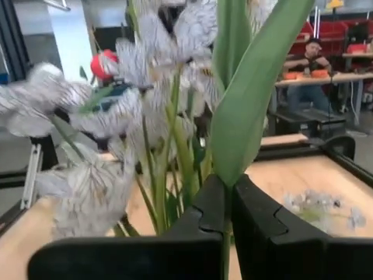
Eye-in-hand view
How far into the scene is the surface at (303, 74), counting from the camera?
3.00 metres
How far into the scene is the surface at (20, 259), counting from the camera?
0.41 metres
How far into the scene is the surface at (110, 16), counting from the camera?
4.51 metres
How far into the scene is the surface at (296, 228), counting from the camera?
0.06 metres
How far into the scene is the surface at (365, 123), counting from the camera?
3.26 metres
